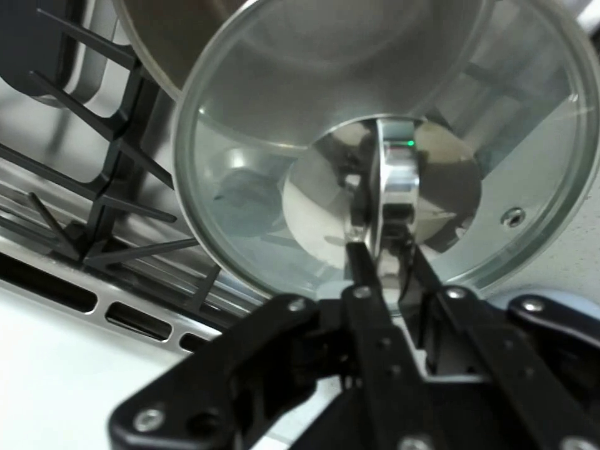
The estimated distance from the surface at [40, 265] to the surface at [433, 368] is 46.9 centimetres.
The real-world distance between the surface at [131, 55] and the surface at [527, 287] is approximately 43.7 centimetres.
The Euclidean distance from the surface at [262, 337] to the surface at [206, 329] measures 43.8 centimetres.
